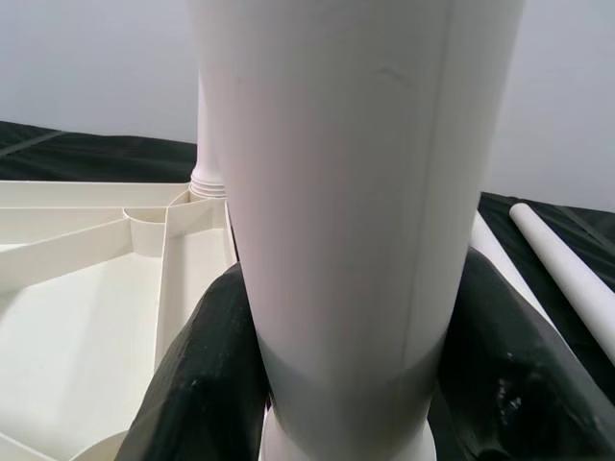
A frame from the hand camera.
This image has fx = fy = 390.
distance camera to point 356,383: 6.1 centimetres
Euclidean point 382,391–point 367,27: 5.4 centimetres
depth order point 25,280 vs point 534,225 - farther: point 534,225
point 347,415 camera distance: 6.5 centimetres
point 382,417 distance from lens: 6.6 centimetres
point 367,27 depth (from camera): 4.6 centimetres
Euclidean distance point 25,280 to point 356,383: 32.1 centimetres
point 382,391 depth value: 6.2 centimetres
